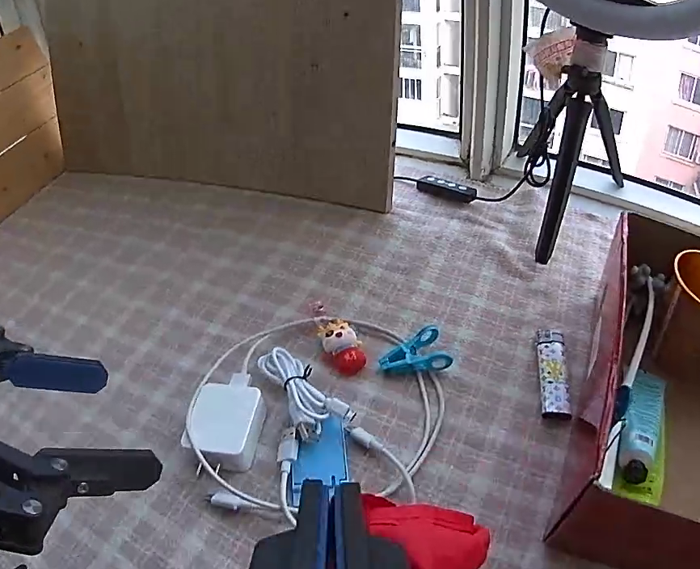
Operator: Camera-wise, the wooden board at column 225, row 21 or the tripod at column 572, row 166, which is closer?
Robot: tripod
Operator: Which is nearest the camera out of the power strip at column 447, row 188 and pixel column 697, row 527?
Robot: pixel column 697, row 527
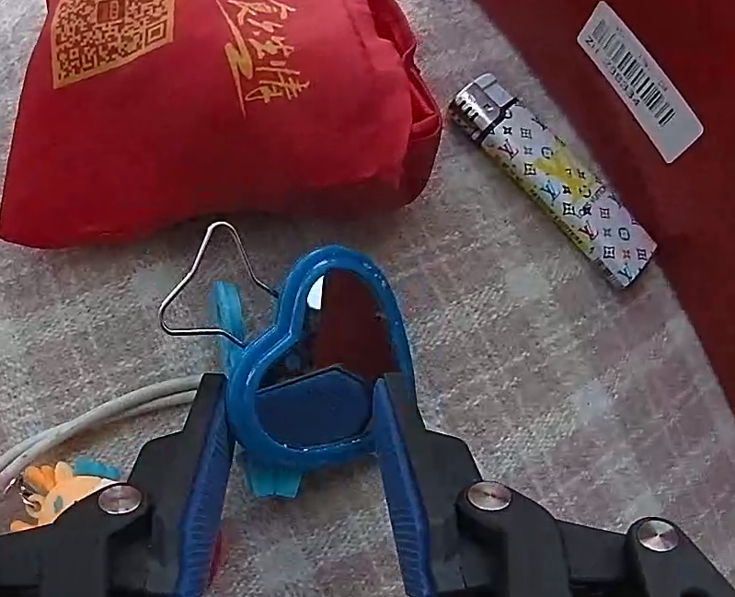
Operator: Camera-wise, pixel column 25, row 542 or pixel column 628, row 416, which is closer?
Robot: pixel column 25, row 542
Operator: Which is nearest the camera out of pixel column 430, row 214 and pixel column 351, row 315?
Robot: pixel column 351, row 315
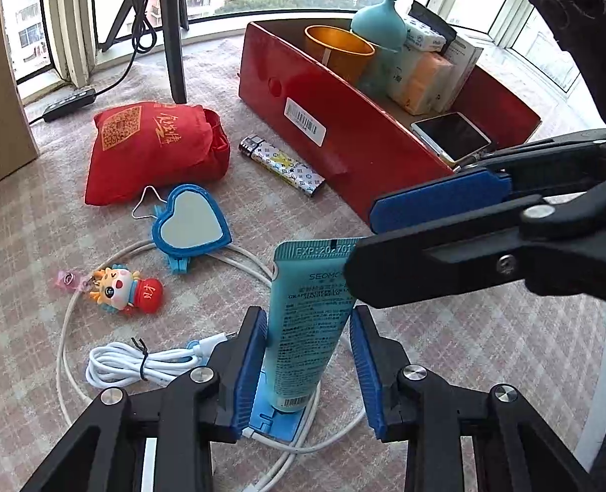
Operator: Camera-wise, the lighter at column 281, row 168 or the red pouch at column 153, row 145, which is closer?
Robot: red pouch
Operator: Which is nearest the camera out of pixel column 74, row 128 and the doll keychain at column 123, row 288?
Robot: doll keychain at column 123, row 288
